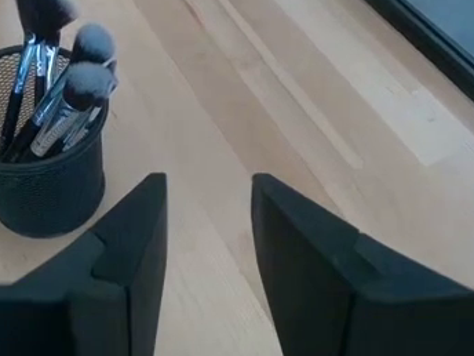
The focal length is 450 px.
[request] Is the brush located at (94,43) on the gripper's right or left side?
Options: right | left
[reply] left
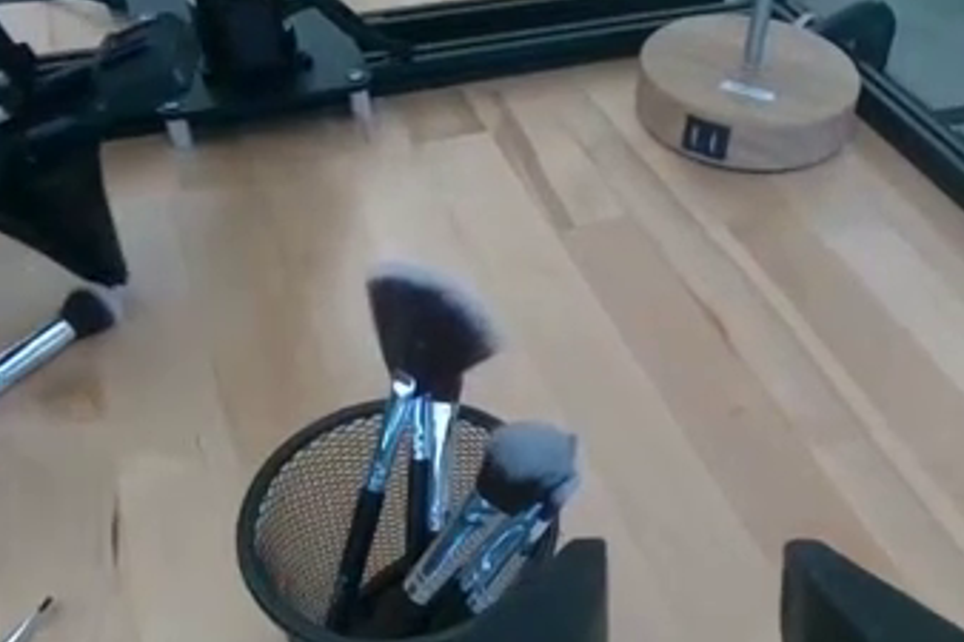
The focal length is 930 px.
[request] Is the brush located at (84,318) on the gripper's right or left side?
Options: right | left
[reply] left
